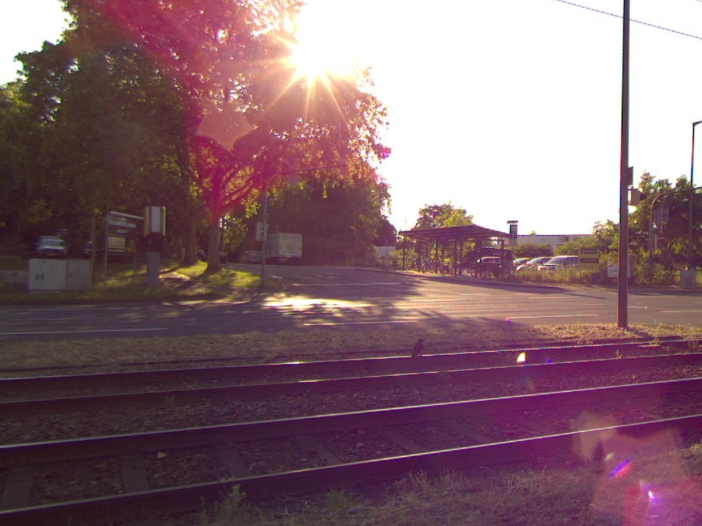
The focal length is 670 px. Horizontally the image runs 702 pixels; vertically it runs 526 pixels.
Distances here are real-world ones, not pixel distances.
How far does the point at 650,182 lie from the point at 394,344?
36759mm

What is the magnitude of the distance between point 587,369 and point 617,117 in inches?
282

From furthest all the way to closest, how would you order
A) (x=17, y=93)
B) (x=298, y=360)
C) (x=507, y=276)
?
(x=507, y=276)
(x=17, y=93)
(x=298, y=360)

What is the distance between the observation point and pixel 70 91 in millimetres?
28896

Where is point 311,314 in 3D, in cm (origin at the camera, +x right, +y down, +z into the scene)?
(-96, 129, 1792)

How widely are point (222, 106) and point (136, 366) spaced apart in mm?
35163

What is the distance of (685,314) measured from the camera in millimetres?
17468

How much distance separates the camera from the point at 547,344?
11182 mm

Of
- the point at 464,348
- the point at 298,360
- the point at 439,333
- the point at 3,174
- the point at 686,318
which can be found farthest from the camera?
the point at 3,174

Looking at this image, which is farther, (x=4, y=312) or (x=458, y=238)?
(x=458, y=238)

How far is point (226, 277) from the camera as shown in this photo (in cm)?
3394

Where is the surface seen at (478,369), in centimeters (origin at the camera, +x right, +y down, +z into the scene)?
(174, 139, 894)

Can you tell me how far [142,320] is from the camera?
16.4m

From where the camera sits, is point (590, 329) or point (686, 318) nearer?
point (590, 329)

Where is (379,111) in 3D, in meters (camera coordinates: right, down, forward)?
(2.04, -9.97, 45.81)

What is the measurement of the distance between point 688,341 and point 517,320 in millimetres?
4516

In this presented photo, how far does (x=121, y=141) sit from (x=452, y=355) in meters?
23.3

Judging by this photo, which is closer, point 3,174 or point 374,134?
point 374,134

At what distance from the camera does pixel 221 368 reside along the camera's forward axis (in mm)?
9171

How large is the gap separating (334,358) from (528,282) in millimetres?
28904

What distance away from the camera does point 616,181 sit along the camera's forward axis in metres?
14.1

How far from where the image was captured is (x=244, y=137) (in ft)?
113

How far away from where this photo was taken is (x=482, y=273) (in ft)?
144
